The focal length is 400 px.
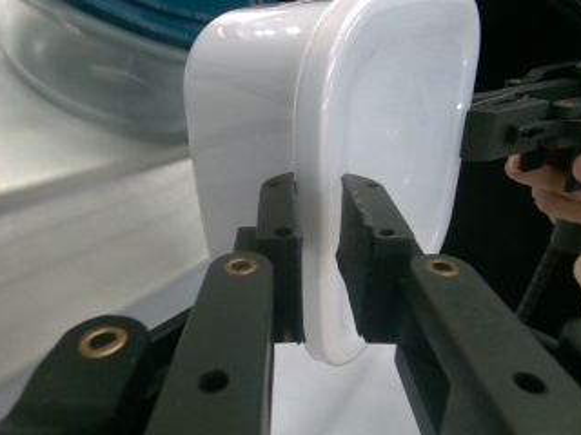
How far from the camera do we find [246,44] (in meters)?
0.14

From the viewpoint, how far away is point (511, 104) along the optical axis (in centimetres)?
17.6

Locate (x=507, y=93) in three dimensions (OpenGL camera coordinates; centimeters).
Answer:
(10.6, 6.1, -19.1)

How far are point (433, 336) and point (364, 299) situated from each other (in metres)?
0.02

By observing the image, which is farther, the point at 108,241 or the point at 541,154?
the point at 108,241

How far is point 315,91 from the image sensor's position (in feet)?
0.35

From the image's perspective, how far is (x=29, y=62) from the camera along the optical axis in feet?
1.50

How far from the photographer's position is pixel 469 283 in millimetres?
71

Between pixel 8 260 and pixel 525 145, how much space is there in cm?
37.5

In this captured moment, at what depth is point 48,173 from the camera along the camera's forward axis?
1.284 ft

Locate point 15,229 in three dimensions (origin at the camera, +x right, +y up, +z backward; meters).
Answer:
(-0.238, -0.010, -0.340)

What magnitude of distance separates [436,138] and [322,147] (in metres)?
0.10

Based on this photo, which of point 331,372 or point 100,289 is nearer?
point 100,289

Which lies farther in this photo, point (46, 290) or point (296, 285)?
point (46, 290)

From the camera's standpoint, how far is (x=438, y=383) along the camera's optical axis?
0.226 ft

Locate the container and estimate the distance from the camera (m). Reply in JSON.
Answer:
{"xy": [334, 136], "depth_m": 0.111}

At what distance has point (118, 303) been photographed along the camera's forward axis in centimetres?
34.2
